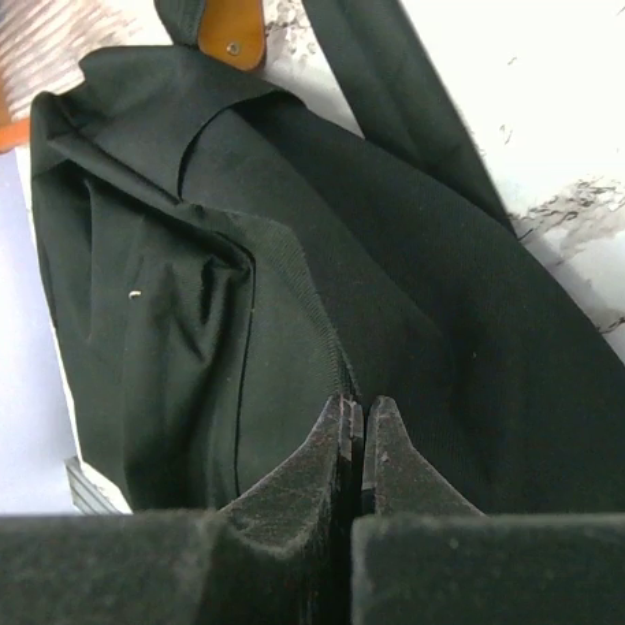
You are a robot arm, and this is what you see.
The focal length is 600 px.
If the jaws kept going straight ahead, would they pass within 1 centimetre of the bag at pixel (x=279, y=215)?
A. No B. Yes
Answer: A.
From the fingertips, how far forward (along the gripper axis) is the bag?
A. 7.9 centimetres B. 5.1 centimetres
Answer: A.
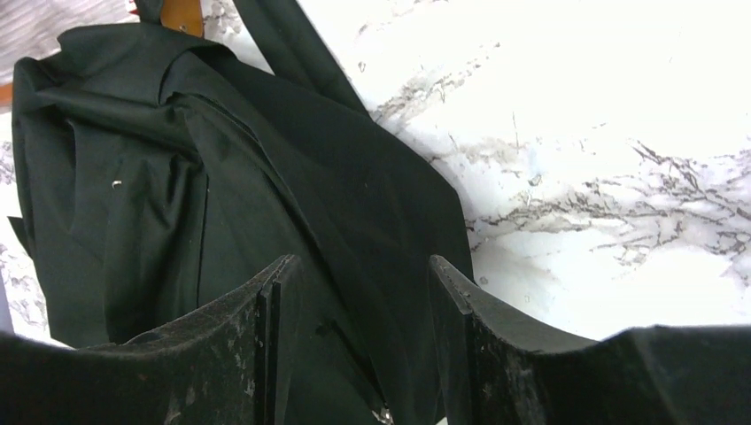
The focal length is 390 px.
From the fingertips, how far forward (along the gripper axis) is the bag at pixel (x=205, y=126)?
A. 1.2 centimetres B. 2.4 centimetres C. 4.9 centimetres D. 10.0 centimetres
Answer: D.
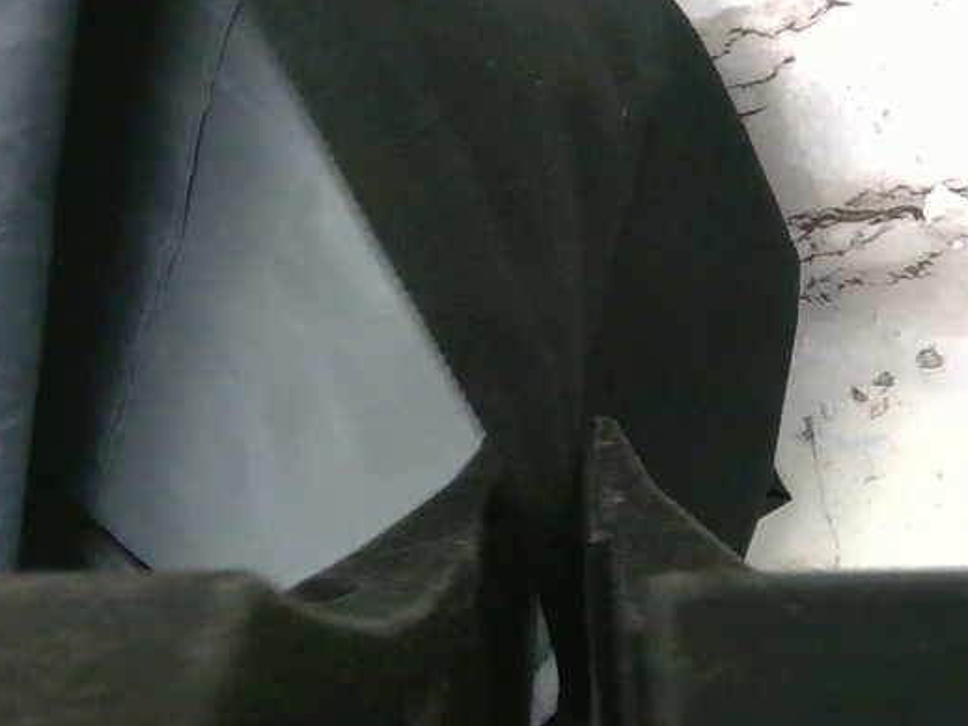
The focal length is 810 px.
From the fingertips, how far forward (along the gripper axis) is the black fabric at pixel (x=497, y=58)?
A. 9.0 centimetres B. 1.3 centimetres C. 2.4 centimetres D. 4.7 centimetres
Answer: D.
